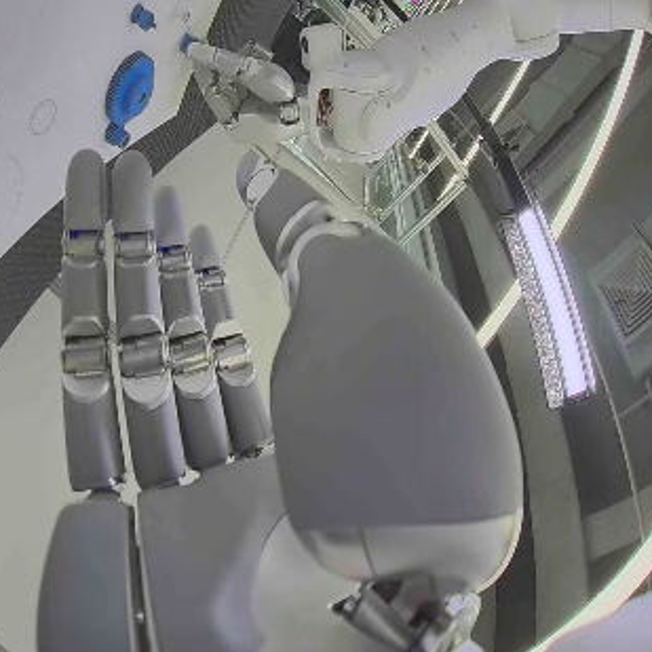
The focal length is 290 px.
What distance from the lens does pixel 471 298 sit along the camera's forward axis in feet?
8.62

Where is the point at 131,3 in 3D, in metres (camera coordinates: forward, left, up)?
(0.124, 0.142, 0.197)

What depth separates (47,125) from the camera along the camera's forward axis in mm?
118

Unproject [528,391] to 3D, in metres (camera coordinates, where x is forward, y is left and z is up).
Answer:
(2.085, -1.702, -0.469)

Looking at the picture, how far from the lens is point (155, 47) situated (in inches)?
7.52

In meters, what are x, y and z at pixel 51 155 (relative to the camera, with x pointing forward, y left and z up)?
(0.140, 0.218, 0.106)

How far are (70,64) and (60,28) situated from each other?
0.03 m

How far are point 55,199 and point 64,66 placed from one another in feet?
0.39

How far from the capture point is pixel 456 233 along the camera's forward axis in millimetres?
2896

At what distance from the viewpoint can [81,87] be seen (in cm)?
13.2

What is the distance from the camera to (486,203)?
8.623ft

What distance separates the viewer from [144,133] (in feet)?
0.94

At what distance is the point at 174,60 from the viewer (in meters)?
0.24

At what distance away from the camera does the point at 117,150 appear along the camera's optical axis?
237 millimetres
